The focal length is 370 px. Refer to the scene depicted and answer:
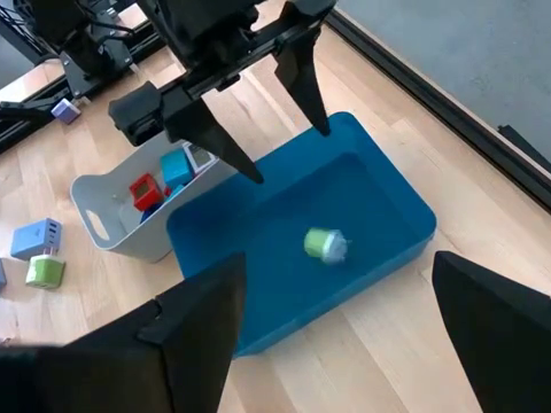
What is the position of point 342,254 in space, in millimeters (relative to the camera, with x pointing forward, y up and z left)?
(407, -52, -75)

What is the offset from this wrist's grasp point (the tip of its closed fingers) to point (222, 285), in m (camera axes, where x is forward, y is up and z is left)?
(-0.023, 0.000, 0.032)

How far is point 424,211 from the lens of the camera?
1.203ft

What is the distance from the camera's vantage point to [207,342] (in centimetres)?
7.7

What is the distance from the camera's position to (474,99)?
54.24 inches

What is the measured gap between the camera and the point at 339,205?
447mm

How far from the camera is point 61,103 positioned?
2.230ft

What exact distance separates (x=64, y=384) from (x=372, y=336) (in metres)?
0.371

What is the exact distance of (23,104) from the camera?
690 mm

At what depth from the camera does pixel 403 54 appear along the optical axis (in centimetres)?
157.5

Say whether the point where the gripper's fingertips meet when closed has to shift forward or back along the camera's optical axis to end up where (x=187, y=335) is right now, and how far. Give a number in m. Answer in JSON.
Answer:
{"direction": "back", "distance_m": 0.040}

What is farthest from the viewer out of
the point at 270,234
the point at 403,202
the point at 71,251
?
the point at 71,251

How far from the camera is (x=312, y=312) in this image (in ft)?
1.180

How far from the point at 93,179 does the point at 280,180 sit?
0.249m

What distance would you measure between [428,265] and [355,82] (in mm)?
284

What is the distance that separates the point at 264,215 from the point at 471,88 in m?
1.306

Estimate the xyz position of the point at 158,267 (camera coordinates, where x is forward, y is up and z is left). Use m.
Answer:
(0.497, -0.079, 0.149)

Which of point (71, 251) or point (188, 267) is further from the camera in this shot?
point (71, 251)

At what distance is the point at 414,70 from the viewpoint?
491 millimetres

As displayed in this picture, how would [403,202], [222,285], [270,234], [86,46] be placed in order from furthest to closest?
[86,46] → [270,234] → [403,202] → [222,285]

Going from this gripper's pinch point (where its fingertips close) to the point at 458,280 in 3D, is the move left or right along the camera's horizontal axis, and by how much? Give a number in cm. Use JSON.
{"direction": "right", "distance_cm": 2.4}

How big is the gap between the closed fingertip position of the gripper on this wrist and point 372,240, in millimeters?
320

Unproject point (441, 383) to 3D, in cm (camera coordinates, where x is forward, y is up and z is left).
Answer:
(33.2, -16.4, -15.4)

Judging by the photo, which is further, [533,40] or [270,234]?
[533,40]

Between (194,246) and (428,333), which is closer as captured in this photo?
(428,333)

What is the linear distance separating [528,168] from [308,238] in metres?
0.250

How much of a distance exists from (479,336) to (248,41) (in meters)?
0.244
